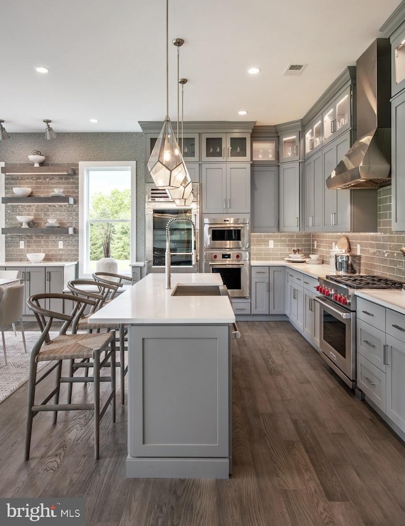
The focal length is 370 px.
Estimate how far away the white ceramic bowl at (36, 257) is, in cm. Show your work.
Edge pixels: (26, 256), (45, 256)
Physical span ≈ 29.0 cm
Apparent span = 45 - 26 = 19 px
Depth = focal length * physical span / apparent span = 370 * 29.0 / 19 = 564.7 cm
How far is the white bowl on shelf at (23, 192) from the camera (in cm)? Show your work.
Edge pixels: (12, 191), (32, 192)
Physical span ≈ 30.5 cm
Apparent span = sqrt((32 - 12)^2 + (192 - 191)^2) = 20 px
Depth = focal length * physical span / apparent span = 370 * 30.5 / 20 = 564.2 cm
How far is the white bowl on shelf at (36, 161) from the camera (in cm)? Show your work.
Edge pixels: (28, 158), (45, 158)
Physical span ≈ 26.7 cm
Apparent span = 45 - 28 = 17 px
Depth = focal length * physical span / apparent span = 370 * 26.7 / 17 = 581.1 cm
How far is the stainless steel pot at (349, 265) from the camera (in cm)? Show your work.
Edge pixels: (334, 263), (360, 263)
Physical span ≈ 28.0 cm
Apparent span = 360 - 334 = 26 px
Depth = focal length * physical span / apparent span = 370 * 28.0 / 26 = 398.5 cm
